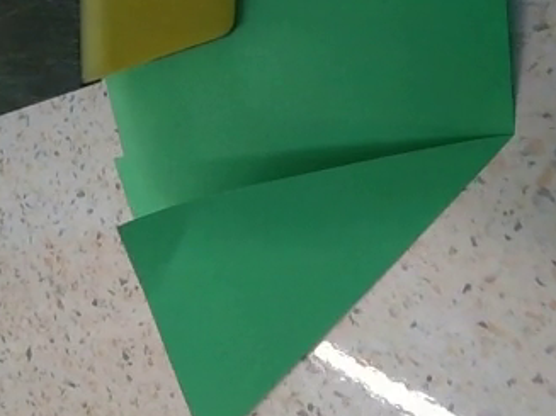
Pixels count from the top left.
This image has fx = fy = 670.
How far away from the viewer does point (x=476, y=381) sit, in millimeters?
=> 156 millimeters
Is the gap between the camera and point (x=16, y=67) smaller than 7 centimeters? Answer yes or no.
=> No
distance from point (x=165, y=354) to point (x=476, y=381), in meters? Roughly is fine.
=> 0.10 meters
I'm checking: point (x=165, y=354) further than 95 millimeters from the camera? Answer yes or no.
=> Yes
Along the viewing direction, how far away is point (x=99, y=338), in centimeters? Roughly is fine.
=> 24 centimeters
